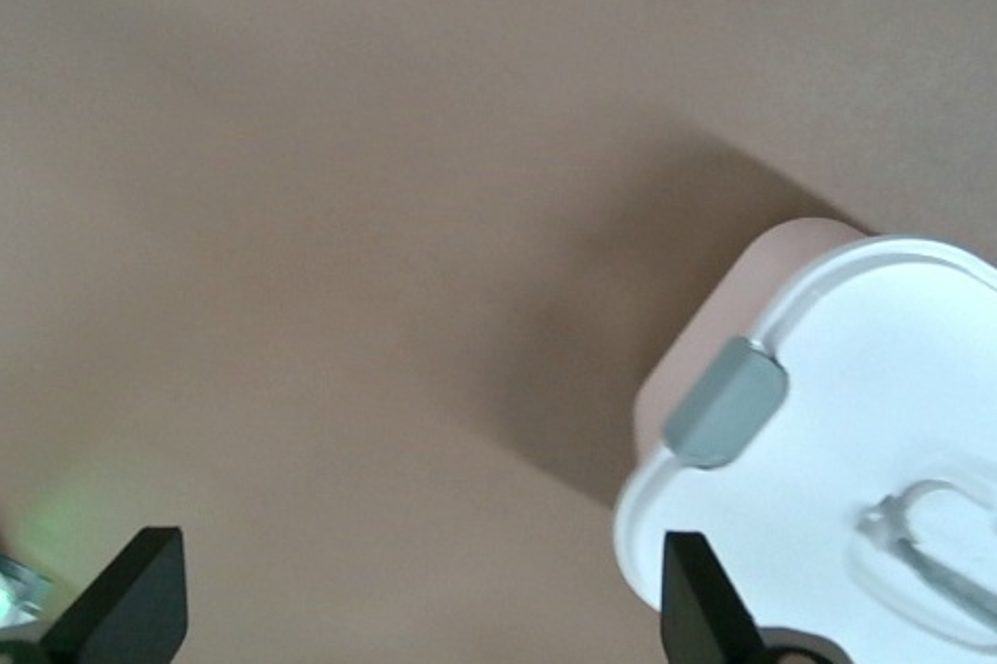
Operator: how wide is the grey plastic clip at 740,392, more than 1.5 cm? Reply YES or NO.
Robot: YES
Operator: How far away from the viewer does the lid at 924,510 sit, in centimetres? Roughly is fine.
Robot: 40 cm
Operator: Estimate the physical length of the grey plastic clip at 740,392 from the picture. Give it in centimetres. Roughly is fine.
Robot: 6 cm
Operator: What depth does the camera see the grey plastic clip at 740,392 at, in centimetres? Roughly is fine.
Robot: 37 cm
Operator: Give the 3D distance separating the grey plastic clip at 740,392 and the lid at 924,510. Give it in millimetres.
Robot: 121 mm
